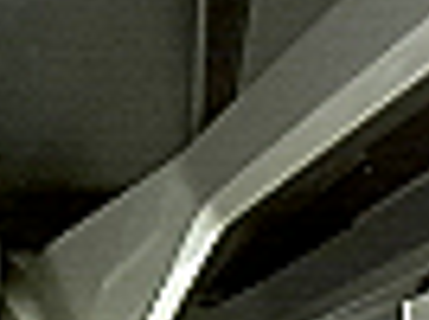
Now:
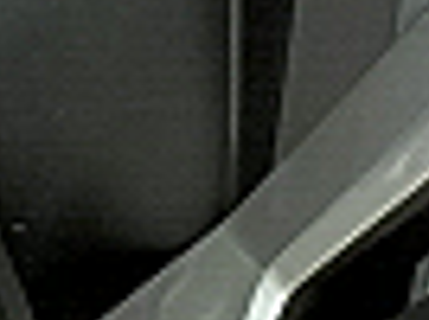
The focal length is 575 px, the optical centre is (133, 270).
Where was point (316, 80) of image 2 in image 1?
[276, 40]
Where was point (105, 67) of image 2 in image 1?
[72, 15]
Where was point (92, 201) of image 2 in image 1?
[57, 140]
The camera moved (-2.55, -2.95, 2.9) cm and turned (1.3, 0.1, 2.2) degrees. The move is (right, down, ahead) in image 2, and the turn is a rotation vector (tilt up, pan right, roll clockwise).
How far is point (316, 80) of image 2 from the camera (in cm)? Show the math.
Match in image 1: (276, 40)
Lens distortion: small
Corrected for the turn = (276, 40) rotated by (-1.3, -0.1, -2.2) degrees = (265, 50)
Parallax in x = 265 - 316 = -51 px
Pixels from centre = 265 - 133 = 132 px
Depth = (focal length × move right - pixels from centre × move ahead) / parallax = (575 × (-2.55) - 132 × 2.9) / (-51) = (-1466.25 - 382.8) / (-51) = -1849.05 / (-51) = 36.3 cm
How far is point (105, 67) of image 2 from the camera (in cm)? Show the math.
Match in image 1: (72, 15)
Lens distortion: small
Corrected for the turn = (72, 15) rotated by (-1.3, -0.1, -2.2) degrees = (62, 33)
Parallax in x = 62 - 105 = -43 px
Pixels from centre = 62 - 133 = -71 px
Depth = (focal length × move right - pixels from centre × move ahead) / parallax = (575 × (-2.55) - (-71) × 2.9) / (-43) = (-1466.25 - (-205.9)) / (-43) = -1260.35 / (-43) = 29.3 cm
